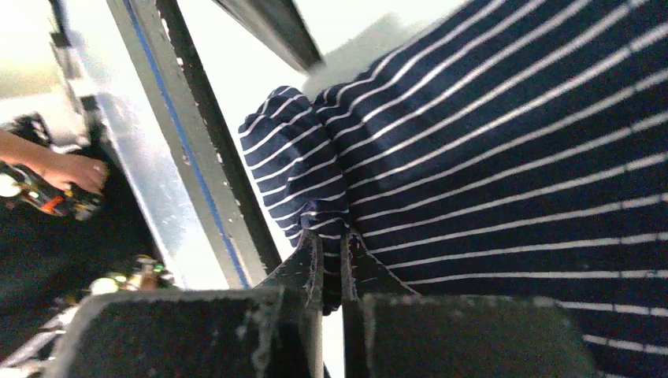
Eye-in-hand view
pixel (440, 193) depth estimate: 10.4 centimetres
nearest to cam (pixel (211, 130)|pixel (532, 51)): pixel (532, 51)
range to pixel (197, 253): 43.4 centimetres
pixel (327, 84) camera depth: 13.7 centimetres
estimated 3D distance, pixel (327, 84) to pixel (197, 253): 36.7 centimetres
